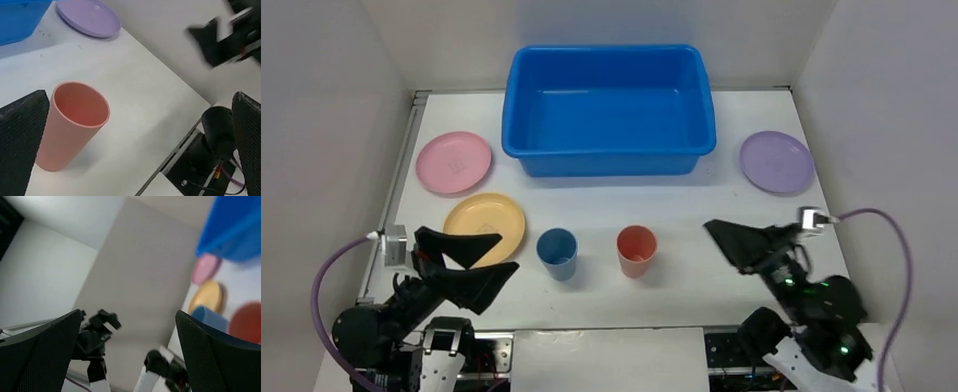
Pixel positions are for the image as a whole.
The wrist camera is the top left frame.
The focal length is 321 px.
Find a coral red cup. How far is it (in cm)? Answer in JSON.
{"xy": [71, 125], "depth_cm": 42.0}
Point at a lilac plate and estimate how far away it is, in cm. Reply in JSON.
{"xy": [88, 15], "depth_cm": 92.7}
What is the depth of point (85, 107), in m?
0.50
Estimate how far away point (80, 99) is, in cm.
49.6
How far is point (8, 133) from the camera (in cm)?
10.7
